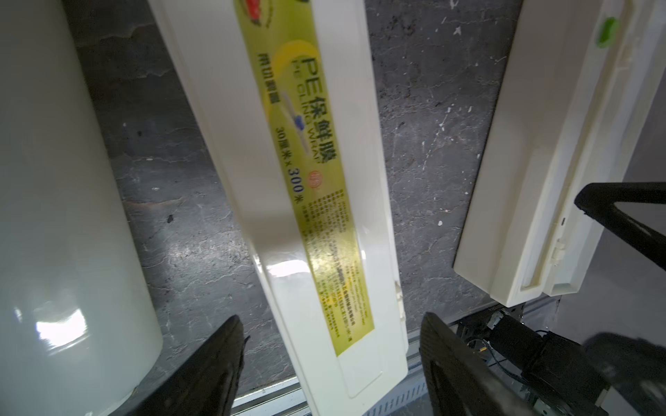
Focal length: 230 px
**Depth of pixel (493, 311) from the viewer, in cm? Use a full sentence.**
Pixel (493, 311) has a depth from the camera of 41.4 centimetres.

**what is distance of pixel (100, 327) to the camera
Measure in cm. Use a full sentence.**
From the lens, pixel (100, 327) is about 11.8 centimetres away.

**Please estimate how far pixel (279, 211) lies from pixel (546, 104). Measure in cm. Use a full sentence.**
Measured in 3D, the distance from pixel (279, 211) to pixel (546, 104) is 30.4 centimetres.

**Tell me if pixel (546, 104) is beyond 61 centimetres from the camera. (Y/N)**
N

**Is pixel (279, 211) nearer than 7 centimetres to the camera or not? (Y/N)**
N

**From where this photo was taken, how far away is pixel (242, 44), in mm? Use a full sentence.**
Pixel (242, 44) has a depth from the camera of 84 millimetres.

